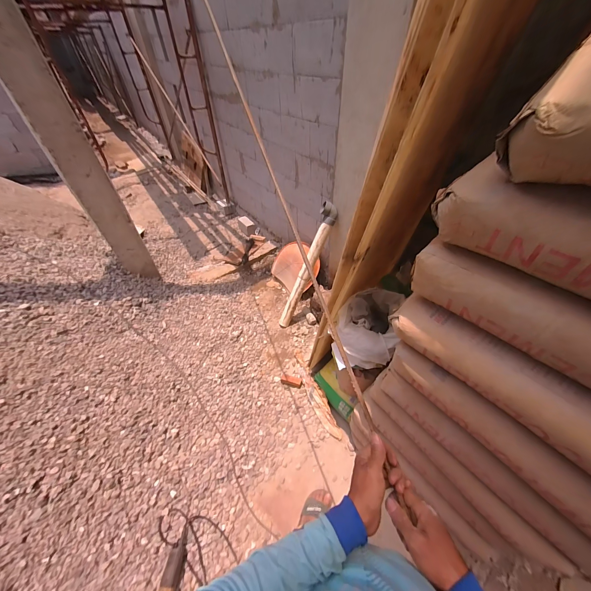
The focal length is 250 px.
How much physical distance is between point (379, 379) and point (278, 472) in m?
0.807

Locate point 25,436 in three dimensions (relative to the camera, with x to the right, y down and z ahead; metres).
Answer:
(-1.046, 0.544, 0.984)

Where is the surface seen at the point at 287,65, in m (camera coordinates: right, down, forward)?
(-0.044, -1.254, 1.385)

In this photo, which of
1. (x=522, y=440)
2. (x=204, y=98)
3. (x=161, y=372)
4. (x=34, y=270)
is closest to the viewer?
(x=522, y=440)

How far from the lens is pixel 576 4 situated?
0.598 meters

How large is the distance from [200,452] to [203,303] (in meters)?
0.998

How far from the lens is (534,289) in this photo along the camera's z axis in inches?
15.75

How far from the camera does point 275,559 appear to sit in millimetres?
340

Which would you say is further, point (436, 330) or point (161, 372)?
point (161, 372)

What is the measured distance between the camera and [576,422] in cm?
41.6

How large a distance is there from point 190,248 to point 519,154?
8.944 feet

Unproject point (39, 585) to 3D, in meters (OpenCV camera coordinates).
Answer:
(-0.865, 0.978, 0.859)

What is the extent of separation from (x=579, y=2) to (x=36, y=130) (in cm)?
192.9

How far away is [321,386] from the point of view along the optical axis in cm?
146.9

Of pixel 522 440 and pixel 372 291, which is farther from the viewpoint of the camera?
pixel 372 291

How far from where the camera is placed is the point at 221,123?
237.5 cm

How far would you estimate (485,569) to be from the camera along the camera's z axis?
981mm

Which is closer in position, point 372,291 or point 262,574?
point 262,574

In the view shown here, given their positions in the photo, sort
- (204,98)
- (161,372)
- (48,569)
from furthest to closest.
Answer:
(204,98) → (161,372) → (48,569)

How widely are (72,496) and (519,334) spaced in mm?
1510

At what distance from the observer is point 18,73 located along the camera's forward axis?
3.336ft

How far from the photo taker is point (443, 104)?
0.524 m

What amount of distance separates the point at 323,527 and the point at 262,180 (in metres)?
2.370
